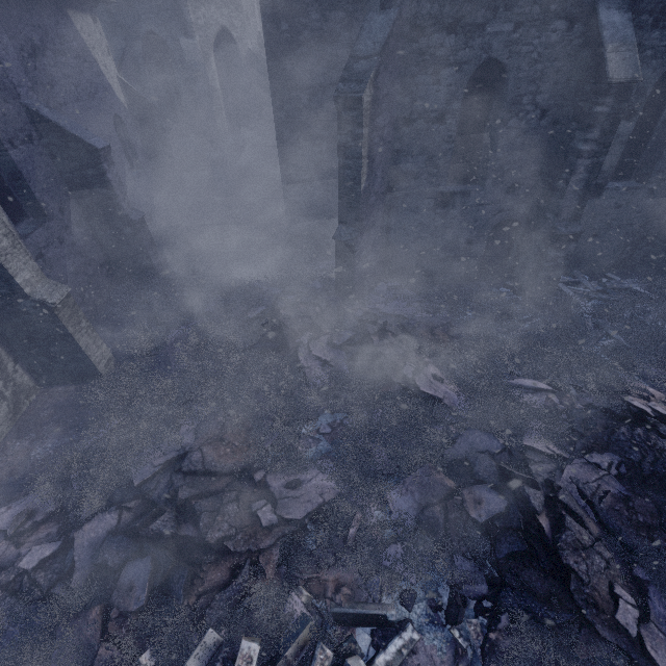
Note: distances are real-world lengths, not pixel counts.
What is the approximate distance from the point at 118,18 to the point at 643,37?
52.6 ft

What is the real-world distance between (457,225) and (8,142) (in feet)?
35.2

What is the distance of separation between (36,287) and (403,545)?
25.8 feet

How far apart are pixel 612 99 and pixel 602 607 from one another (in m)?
8.51

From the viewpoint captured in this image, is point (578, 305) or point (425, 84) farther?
point (578, 305)

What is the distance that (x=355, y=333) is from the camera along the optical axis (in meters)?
7.68

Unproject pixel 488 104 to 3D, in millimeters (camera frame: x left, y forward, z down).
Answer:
(-3590, 7684, -5270)

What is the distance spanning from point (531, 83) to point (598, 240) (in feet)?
16.9

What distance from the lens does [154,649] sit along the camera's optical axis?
12.9 feet

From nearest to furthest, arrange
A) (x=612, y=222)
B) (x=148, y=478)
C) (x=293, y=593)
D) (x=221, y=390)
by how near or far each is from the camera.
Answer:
(x=293, y=593) → (x=148, y=478) → (x=221, y=390) → (x=612, y=222)

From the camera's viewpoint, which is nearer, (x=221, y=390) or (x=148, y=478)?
(x=148, y=478)

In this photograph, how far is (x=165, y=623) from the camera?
4191mm

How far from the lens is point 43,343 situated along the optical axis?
686 cm

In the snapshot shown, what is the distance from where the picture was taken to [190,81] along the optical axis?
523 inches

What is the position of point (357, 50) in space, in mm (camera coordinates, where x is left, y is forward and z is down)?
(-471, 6410, -5439)

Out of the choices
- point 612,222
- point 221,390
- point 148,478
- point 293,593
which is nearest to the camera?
point 293,593

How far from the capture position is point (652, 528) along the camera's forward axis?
4.68m

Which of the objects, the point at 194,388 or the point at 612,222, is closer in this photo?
the point at 194,388

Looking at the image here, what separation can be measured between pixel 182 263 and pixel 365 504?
9.52 meters

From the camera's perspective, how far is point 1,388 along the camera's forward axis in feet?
21.8

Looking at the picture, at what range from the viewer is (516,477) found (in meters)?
4.90

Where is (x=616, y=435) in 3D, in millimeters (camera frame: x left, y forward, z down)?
(-4600, 5402, 1663)

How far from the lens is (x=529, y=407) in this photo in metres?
6.35
